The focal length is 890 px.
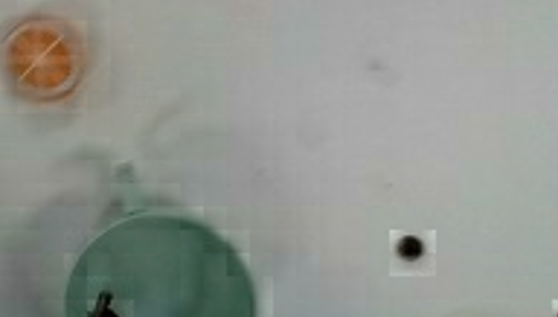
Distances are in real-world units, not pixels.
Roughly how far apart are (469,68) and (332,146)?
0.328 ft

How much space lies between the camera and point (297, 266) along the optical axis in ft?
1.874

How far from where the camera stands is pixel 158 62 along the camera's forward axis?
1.828 feet

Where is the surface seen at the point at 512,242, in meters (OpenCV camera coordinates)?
(0.147, 0.054, 0.597)

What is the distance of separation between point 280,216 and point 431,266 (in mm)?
101

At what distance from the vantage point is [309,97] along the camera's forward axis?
572mm

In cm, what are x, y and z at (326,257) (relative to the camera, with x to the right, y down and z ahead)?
(3.0, 6.3, 58.0)

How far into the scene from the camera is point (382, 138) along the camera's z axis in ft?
1.898

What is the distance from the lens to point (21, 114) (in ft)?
1.771

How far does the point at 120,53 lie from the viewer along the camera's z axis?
0.553 m

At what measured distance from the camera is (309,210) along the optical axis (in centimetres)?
57.1

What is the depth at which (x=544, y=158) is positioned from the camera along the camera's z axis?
60.2cm

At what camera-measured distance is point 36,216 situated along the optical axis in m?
0.542

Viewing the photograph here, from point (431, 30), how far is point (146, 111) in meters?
0.186

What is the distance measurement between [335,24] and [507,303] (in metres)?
0.208

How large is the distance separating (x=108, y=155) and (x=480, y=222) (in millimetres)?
241

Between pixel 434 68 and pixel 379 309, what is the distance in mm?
157

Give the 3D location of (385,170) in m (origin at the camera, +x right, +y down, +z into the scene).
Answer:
(0.066, 0.007, 0.578)
